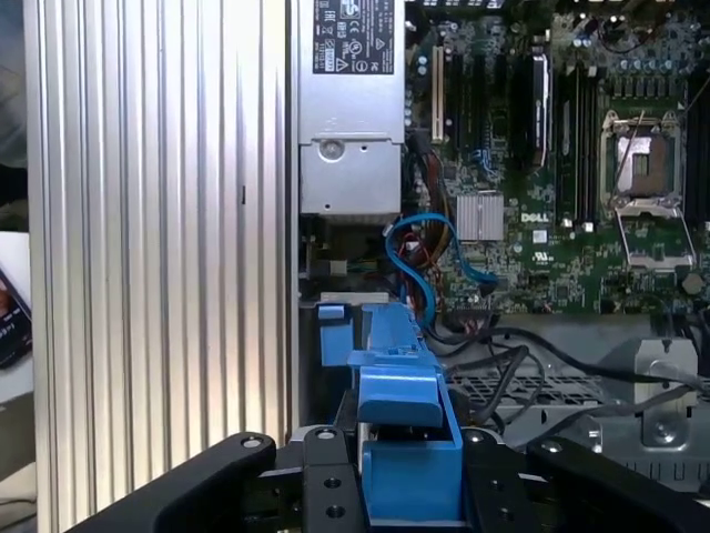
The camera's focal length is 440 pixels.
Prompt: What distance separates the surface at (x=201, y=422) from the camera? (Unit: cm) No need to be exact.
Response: 44 cm.

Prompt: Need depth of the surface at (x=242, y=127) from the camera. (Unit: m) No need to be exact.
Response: The camera is 0.43 m from the surface at (x=242, y=127).

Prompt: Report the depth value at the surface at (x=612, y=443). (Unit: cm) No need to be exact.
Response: The depth is 34 cm.

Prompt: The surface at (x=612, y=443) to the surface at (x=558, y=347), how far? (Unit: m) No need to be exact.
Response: About 0.11 m apart.

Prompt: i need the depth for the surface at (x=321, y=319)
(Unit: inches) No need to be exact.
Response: The surface at (x=321, y=319) sits about 11 in away.

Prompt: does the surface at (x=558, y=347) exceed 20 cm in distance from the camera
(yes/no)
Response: Yes

